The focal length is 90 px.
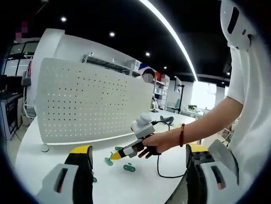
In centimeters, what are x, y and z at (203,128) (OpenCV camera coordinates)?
(18.9, 7.0, 20.0)

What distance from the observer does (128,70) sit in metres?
3.023

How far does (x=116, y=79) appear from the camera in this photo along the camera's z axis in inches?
17.12

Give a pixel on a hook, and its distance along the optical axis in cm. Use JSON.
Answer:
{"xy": [109, 160], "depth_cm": 29.0}

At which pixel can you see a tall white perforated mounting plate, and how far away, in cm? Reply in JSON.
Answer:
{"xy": [89, 106], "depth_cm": 36.1}

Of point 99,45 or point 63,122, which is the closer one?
point 63,122

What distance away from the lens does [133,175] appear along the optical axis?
243 mm

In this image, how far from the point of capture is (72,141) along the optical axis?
0.314 m

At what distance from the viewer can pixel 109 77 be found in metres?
0.405

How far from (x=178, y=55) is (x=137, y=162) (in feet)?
13.268

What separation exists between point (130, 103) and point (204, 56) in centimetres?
376.6

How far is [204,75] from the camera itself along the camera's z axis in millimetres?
3799

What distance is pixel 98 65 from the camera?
2.514m

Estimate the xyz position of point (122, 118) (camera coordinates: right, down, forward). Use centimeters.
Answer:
(-9.2, 8.6, 51.6)

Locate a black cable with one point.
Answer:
[158,167]

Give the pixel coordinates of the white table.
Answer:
(38, 163)

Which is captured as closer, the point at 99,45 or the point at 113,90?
the point at 113,90

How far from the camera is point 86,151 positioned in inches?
3.24

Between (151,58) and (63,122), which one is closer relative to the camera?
(63,122)

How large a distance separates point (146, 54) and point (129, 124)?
3820mm

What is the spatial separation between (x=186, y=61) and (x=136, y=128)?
4416 millimetres
